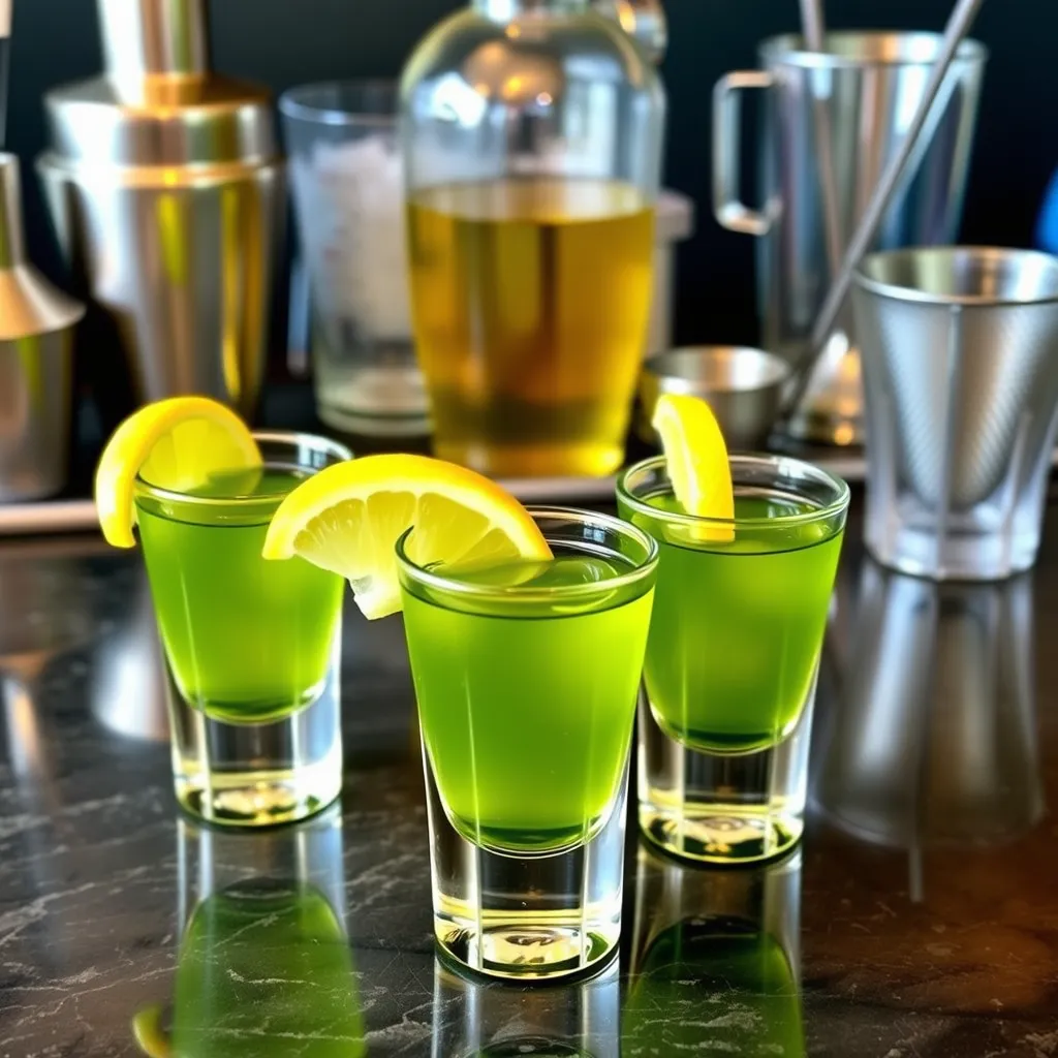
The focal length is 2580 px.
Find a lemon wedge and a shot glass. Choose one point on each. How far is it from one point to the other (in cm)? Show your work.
Lemon wedge: at (386, 509), depth: about 56.1 cm
Shot glass: at (530, 743), depth: about 54.4 cm
Difference in the image plane: about 5.8 cm
Depth difference = 56.1 - 54.4 = 1.7 cm
Total distance = sqrt(difference in the image plane^2 + depth difference^2) = sqrt(5.8^2 + 1.7^2) = 6.0 cm
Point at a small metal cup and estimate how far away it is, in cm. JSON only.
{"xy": [720, 386], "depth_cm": 79.0}
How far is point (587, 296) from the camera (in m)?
0.769
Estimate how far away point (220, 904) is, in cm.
58.4
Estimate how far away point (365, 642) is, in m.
0.710
